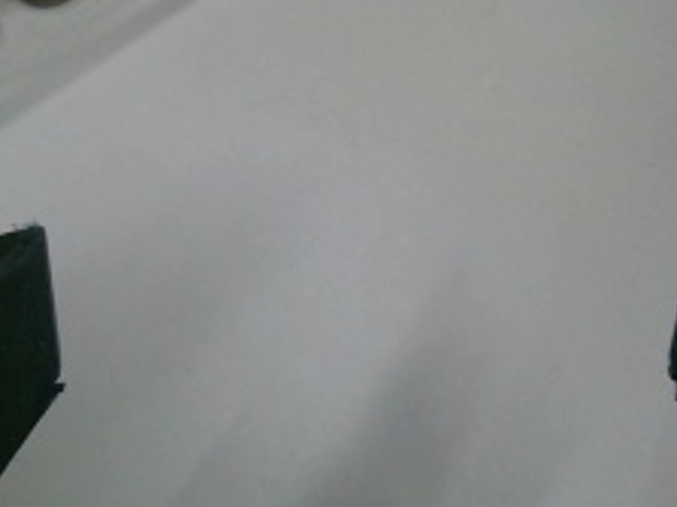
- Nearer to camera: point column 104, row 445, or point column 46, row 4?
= point column 104, row 445
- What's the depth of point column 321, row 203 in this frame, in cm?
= 19
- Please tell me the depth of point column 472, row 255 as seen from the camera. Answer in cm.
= 19
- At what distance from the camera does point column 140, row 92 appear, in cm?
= 20
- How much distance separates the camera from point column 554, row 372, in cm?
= 17
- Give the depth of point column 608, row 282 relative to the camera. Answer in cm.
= 20
